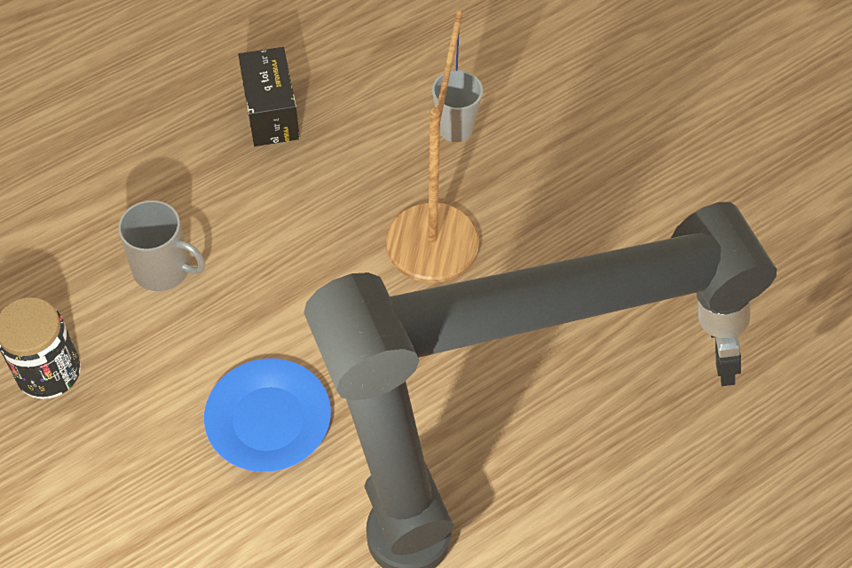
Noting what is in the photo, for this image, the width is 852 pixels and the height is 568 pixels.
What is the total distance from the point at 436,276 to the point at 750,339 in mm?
442

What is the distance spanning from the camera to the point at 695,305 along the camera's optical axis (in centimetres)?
193.7

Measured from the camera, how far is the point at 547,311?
53.25 inches

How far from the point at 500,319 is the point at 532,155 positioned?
2.582ft

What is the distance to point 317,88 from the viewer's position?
84.26 inches

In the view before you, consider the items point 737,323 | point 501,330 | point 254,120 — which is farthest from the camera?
point 254,120

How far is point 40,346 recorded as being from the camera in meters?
1.747

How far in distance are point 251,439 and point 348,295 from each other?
610 mm

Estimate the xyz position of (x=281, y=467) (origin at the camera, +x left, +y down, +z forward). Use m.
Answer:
(0.186, 0.236, 1.782)

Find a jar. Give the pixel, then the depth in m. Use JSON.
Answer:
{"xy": [38, 348], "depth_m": 1.748}

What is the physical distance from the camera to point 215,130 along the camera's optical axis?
2.095m

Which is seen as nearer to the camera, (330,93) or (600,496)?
(600,496)

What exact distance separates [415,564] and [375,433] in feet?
1.155

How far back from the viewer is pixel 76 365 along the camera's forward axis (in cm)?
184.9

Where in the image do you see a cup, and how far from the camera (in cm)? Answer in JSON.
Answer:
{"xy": [459, 105], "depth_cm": 195.6}

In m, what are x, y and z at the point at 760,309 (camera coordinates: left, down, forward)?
(-0.466, 0.035, 1.934)

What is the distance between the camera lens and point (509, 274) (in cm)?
135.4

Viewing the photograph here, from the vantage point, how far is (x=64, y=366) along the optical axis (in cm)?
181.2

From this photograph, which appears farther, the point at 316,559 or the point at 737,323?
the point at 316,559
